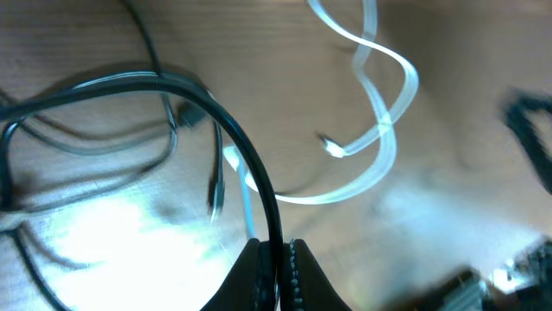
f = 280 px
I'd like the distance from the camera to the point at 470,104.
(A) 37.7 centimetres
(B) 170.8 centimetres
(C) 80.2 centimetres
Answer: A
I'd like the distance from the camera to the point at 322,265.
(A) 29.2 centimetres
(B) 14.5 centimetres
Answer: A
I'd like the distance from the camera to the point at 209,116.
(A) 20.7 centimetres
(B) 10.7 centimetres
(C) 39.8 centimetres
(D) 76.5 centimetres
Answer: A
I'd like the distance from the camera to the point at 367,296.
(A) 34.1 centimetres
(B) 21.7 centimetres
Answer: A
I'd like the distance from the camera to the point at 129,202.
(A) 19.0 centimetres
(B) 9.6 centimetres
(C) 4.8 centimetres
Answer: A
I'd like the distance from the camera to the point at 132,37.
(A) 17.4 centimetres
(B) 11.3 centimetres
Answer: A
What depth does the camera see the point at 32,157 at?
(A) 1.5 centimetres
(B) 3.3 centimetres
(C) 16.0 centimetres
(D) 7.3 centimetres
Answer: C
